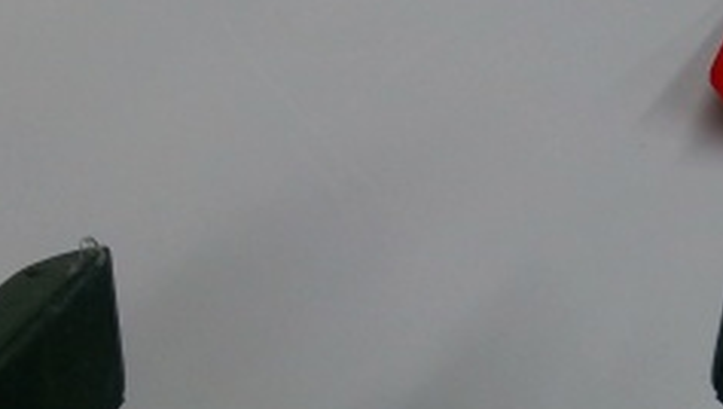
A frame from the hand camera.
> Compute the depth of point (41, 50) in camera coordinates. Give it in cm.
It's about 26.5 centimeters away.
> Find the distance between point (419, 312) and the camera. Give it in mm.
I'd say 174 millimeters.
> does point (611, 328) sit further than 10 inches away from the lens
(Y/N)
N
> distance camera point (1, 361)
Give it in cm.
Estimated at 6.5 centimeters.
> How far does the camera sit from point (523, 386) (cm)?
Depth: 15.9 centimeters.
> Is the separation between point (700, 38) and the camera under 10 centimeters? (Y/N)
N
